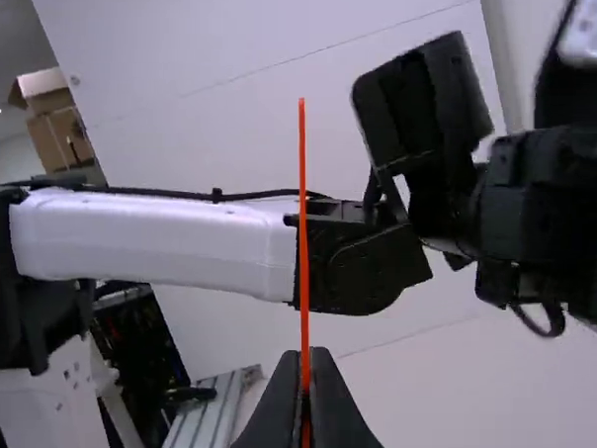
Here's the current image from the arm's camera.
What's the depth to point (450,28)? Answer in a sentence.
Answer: The range from the camera to point (450,28) is 69.9cm.
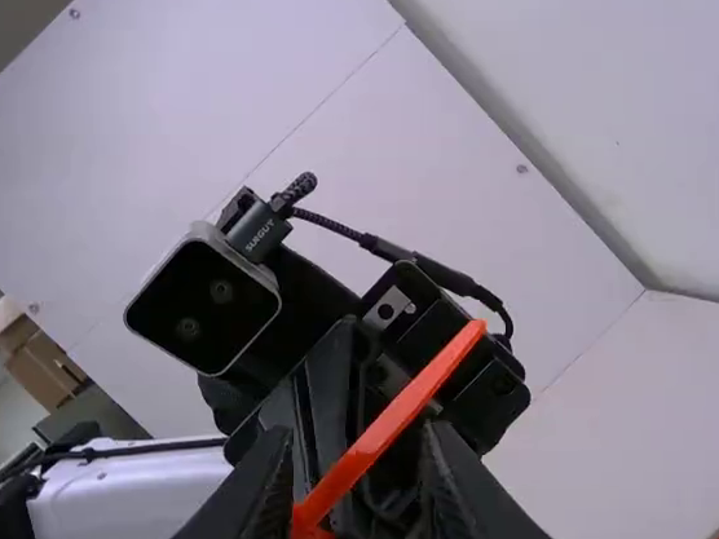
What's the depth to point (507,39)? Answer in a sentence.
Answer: The range from the camera to point (507,39) is 68.9cm.
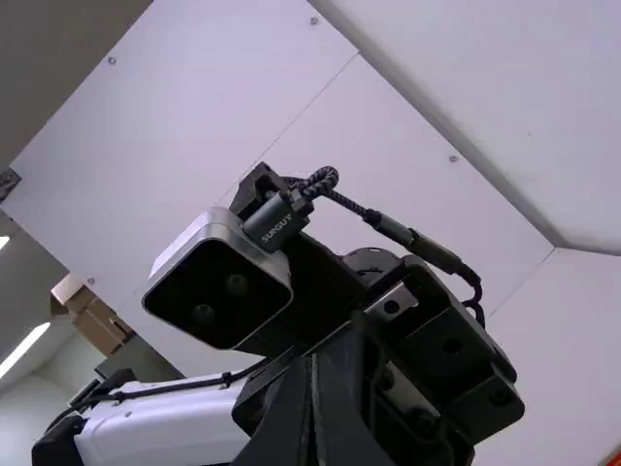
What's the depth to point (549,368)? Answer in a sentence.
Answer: The range from the camera to point (549,368) is 60.1cm.
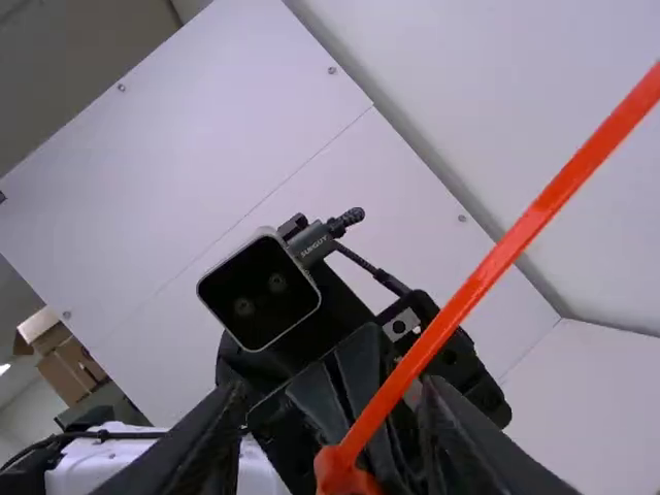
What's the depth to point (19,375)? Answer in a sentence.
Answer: The range from the camera to point (19,375) is 361.0cm.
